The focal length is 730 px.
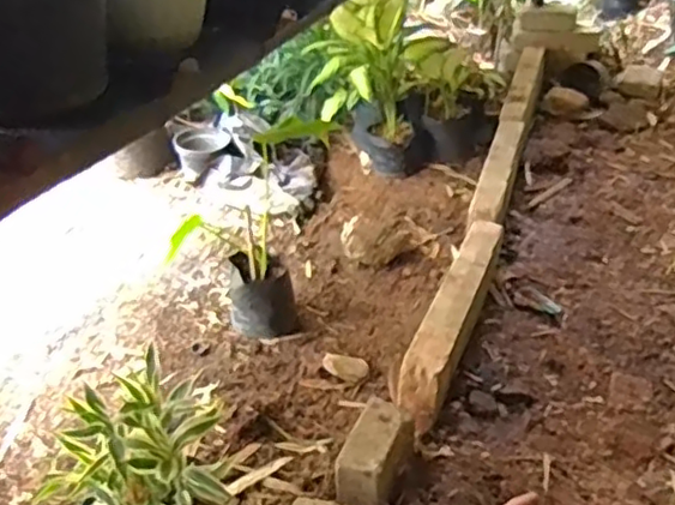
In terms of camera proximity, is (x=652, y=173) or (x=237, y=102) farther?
(x=237, y=102)

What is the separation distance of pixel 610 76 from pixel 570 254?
103.4 centimetres

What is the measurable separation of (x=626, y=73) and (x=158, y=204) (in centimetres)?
164.4

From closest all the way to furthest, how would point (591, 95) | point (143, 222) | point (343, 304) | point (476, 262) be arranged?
1. point (476, 262)
2. point (343, 304)
3. point (143, 222)
4. point (591, 95)

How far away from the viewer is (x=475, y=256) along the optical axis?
1572 mm

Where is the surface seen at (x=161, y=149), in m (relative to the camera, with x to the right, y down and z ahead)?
(-0.538, -0.314, 2.228)

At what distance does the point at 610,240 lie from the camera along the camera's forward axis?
5.998 ft

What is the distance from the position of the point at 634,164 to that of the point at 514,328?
829 millimetres

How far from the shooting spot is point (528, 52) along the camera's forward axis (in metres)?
2.528

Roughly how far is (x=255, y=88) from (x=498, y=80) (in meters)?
0.841

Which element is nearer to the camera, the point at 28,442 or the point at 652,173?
the point at 28,442

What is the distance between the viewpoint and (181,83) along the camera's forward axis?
2.796 feet

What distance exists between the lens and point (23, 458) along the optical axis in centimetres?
134.8

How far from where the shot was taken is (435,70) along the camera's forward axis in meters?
2.175

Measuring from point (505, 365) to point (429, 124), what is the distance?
1011 millimetres

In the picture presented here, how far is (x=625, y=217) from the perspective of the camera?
189.7 cm

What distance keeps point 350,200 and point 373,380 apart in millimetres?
781

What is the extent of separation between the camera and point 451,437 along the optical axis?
132.7cm

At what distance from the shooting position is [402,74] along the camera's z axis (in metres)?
2.374

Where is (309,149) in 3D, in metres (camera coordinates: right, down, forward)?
(-0.088, -0.326, 2.322)

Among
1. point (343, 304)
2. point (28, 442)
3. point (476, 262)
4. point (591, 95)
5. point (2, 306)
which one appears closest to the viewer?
point (28, 442)

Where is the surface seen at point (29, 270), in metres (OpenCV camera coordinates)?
(-0.859, 0.050, 2.021)

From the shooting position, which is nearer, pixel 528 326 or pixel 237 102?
pixel 528 326
